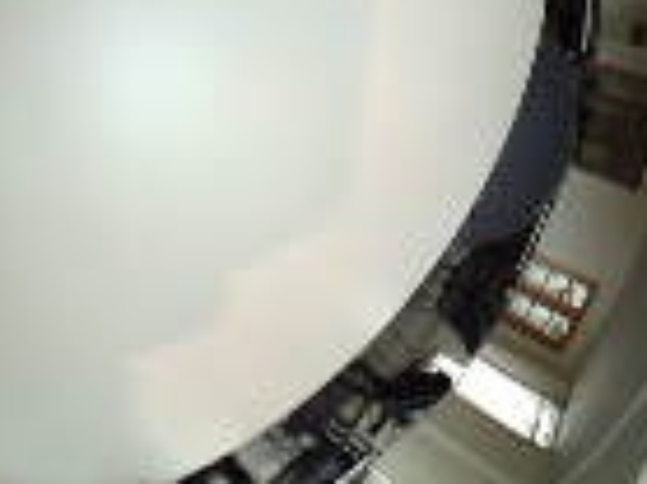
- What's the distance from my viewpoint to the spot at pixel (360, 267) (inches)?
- 7.2 in
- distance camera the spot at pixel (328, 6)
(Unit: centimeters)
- 9.2 cm
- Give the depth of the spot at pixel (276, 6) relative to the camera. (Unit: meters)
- 0.080 m
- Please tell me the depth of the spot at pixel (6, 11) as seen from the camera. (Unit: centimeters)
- 3.8 cm
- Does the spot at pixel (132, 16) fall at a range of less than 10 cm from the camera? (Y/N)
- Y
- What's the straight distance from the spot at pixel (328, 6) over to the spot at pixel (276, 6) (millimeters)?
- 20 mm
